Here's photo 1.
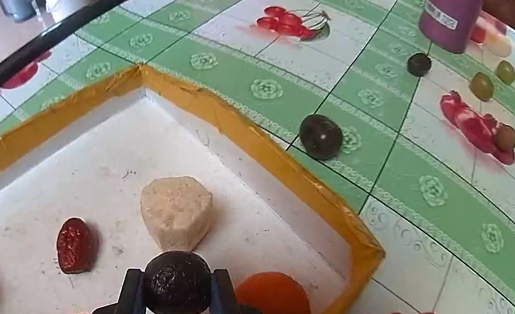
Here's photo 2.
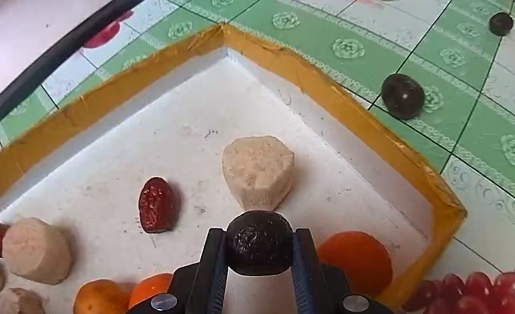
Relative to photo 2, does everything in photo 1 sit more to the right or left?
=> left
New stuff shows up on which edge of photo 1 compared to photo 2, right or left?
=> right
